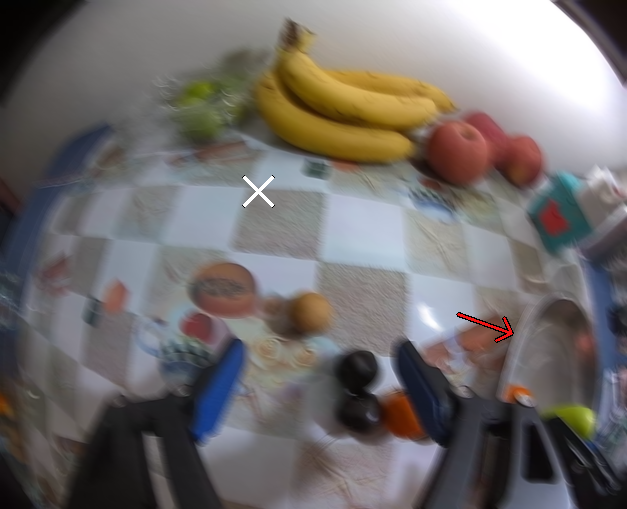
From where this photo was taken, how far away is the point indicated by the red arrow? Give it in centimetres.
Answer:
about 16.0 centimetres
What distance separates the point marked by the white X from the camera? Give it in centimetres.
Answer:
about 19.0 centimetres
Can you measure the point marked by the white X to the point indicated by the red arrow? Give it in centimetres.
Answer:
about 25.8 centimetres
